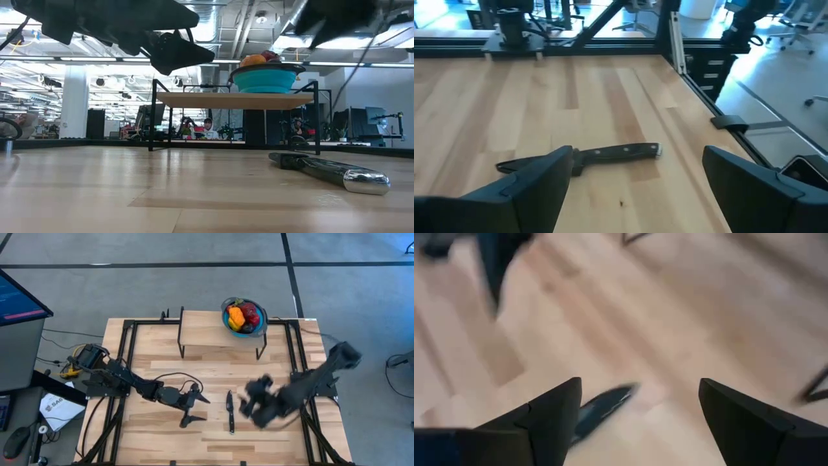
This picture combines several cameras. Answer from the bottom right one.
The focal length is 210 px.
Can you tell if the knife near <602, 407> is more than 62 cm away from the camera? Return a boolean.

False

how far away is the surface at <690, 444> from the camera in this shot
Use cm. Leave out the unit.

26.1

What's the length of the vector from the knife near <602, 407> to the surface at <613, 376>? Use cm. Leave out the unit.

5.0

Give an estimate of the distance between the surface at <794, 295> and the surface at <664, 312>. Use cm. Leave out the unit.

25.2

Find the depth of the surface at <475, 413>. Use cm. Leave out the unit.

26.8

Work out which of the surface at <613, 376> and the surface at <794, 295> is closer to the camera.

surface at <613, 376>

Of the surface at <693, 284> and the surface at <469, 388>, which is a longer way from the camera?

surface at <693, 284>

